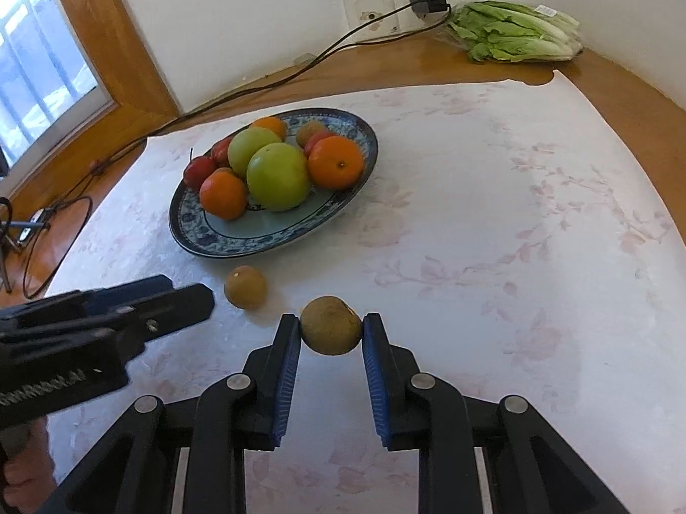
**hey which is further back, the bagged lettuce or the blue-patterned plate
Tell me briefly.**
The bagged lettuce.

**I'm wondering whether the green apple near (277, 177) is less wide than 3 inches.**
Yes.

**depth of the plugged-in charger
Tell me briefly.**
14.2 inches from the camera.

